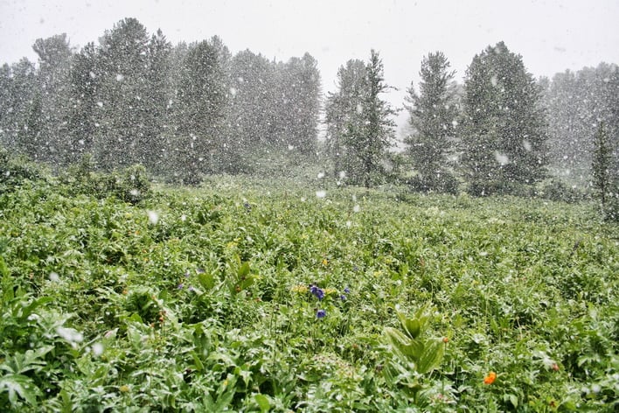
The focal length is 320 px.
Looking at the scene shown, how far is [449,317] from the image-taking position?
4527 mm

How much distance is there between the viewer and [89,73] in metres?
31.8

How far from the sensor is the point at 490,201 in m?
23.2

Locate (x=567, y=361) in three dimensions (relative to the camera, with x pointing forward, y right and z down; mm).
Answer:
(3498, 2815, 1691)

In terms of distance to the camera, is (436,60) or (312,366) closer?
(312,366)

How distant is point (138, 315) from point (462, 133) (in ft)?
101

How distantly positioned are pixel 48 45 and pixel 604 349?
77796mm

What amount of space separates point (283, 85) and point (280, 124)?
23.6 ft

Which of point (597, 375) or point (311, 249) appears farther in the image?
point (311, 249)

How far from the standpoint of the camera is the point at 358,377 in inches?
112

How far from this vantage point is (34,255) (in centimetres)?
461

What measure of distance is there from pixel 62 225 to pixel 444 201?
69.4 ft

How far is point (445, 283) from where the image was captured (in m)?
5.55

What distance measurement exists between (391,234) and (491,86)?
26.8 m

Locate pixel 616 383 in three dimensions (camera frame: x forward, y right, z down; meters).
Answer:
(2.62, 2.51, 1.44)

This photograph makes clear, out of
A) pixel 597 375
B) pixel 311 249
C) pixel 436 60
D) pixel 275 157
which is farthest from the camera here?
pixel 275 157

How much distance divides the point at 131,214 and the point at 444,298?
21.3ft

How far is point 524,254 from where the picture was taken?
26.1ft

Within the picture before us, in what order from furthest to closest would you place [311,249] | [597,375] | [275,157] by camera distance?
[275,157] → [311,249] → [597,375]

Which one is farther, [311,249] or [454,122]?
[454,122]

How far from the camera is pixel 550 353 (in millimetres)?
3445

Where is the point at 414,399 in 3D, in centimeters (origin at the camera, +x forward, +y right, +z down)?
(274, 90, 165)

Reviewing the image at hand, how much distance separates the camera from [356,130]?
23.2 metres
